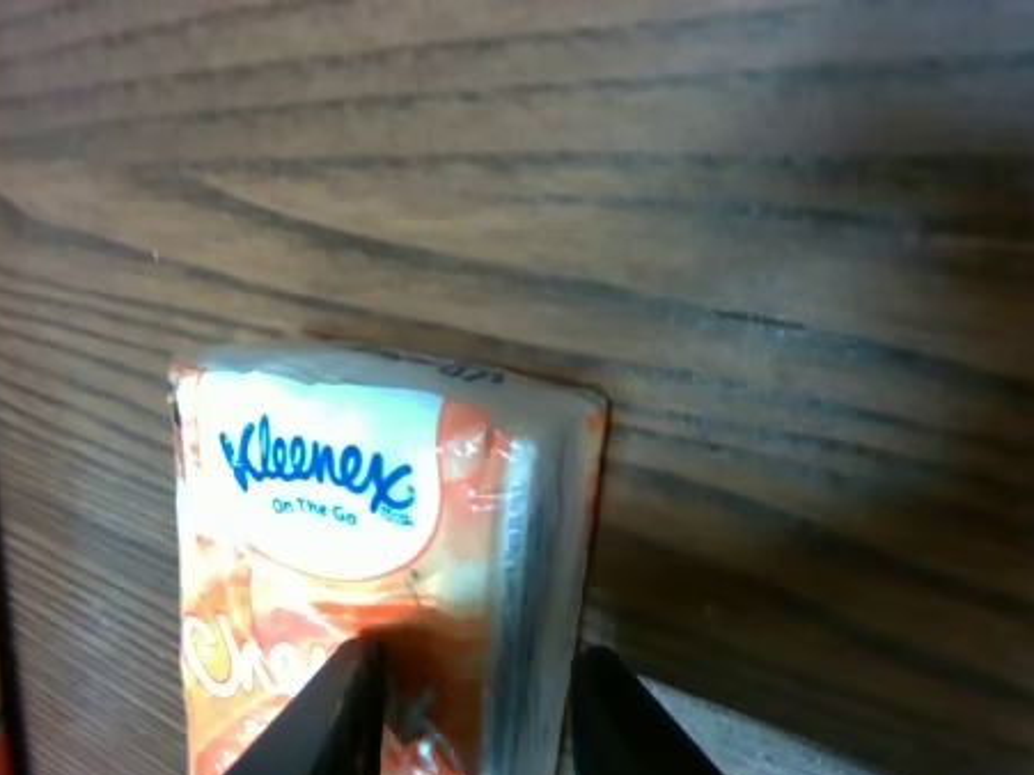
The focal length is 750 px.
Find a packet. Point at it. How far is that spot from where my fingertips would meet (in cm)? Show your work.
Where the fingertips would meet: pixel (482, 683), depth ≈ 9.5 cm
Packet: pixel (386, 471), depth ≈ 8.9 cm
Ahead = object depth - fingertip depth = 8.9 - 9.5 = -0.6 cm
Right of the fingertips ≈ -1.1 cm
Down from the fingertips ≈ -2.8 cm
Distance = √(ahead² + right² + down²) = √((-0.6)² + (-1.1)² + (-2.8)²) = 3.1 cm
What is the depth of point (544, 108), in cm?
9.1
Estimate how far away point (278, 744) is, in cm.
6.6
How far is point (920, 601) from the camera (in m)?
0.082
